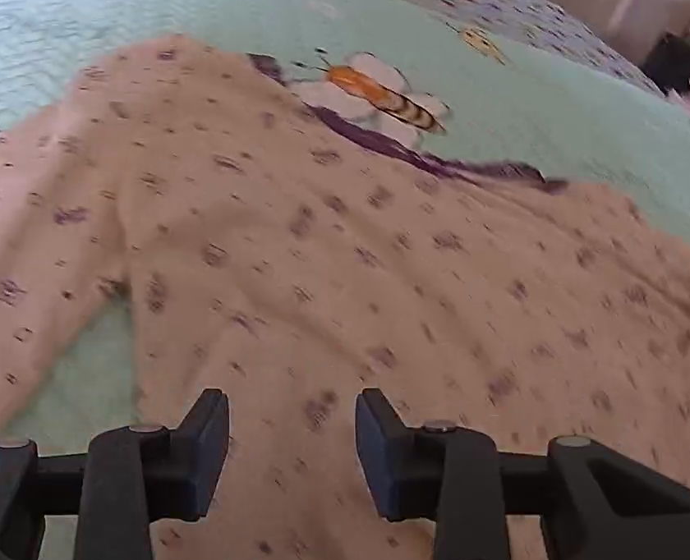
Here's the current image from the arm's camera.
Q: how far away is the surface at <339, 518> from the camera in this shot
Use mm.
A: 191 mm
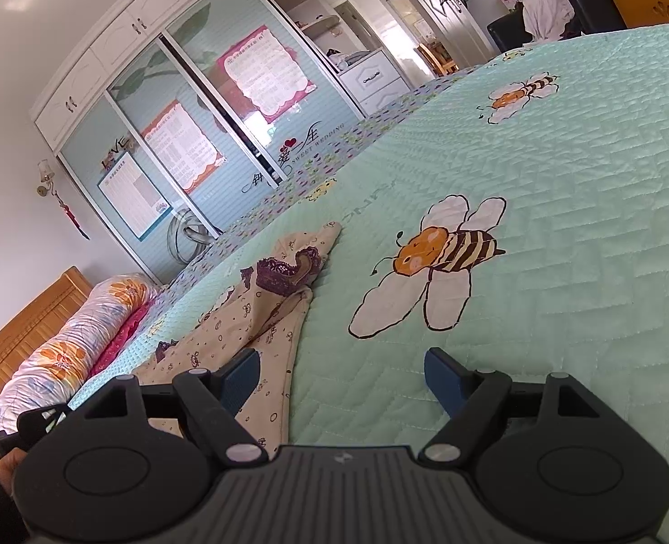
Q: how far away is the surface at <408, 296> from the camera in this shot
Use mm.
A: 200 mm
